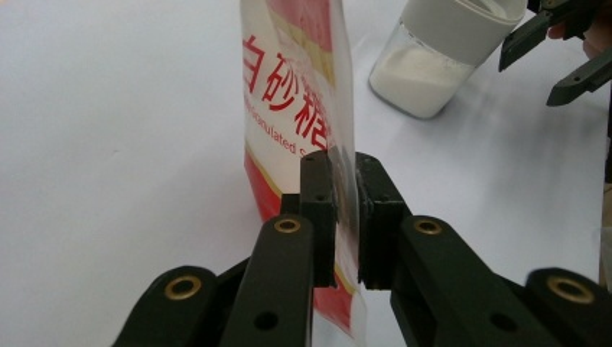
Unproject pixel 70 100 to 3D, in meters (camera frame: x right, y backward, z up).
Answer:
(-0.162, -0.214, 0.050)

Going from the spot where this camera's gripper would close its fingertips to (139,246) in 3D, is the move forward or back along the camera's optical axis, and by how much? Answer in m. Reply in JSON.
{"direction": "forward", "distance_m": 0.067}

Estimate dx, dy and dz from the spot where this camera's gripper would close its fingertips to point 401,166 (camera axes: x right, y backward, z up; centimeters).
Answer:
(6.8, -14.4, 0.7)

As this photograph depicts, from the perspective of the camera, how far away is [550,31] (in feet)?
0.814

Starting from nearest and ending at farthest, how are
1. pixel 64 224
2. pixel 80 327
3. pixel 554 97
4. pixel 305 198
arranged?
pixel 305 198 < pixel 80 327 < pixel 64 224 < pixel 554 97

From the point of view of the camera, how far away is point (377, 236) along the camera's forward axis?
0.082 metres

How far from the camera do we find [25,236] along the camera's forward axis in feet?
0.551

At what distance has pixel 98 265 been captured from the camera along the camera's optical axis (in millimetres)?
170

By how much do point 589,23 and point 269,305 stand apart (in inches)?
12.95

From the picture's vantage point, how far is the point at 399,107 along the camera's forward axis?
0.923ft

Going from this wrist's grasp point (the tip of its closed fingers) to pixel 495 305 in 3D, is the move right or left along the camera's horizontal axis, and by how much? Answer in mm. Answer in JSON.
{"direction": "right", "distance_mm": 21}

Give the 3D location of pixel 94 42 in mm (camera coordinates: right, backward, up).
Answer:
(-165, -243, 102)

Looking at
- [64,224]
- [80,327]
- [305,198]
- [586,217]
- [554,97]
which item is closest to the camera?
[305,198]

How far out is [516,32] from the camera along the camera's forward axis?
8.97 inches

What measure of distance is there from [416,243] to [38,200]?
20.9cm

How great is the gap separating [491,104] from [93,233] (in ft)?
1.187

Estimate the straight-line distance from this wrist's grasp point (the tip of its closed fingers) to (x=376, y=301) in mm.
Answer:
121

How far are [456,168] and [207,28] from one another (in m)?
0.253

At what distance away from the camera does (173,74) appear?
24.6 centimetres

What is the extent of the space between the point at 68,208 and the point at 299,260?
17.9 centimetres

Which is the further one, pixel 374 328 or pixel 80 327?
pixel 374 328

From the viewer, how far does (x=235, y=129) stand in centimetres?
23.5

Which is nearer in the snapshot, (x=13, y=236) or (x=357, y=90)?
(x=13, y=236)

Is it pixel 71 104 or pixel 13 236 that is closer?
pixel 13 236

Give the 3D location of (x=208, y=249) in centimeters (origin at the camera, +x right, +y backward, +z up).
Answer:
(-5.8, -18.7, -4.5)

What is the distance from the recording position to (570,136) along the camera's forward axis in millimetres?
329

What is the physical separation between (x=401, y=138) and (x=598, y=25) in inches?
6.63
